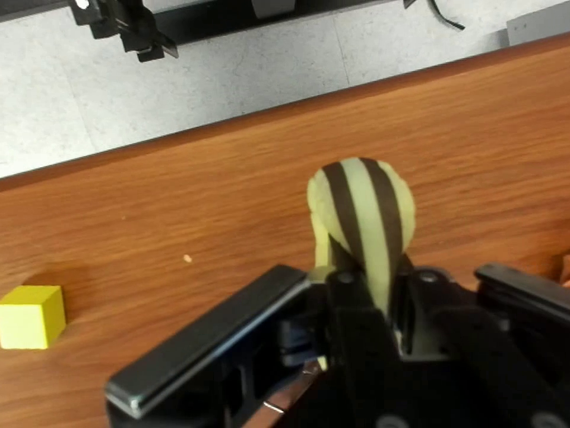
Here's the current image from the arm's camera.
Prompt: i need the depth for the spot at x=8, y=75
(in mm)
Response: Approximately 1037 millimetres.

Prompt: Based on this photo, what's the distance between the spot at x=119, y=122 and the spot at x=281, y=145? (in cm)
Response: Approximately 89.3 centimetres.

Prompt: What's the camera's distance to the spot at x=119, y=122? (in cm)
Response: Approximately 105.5 centimetres.

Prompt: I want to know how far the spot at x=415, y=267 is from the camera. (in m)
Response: Approximately 0.138 metres.

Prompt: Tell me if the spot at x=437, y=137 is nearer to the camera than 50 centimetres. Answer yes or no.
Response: Yes.

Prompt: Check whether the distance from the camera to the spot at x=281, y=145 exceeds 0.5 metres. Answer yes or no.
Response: No.

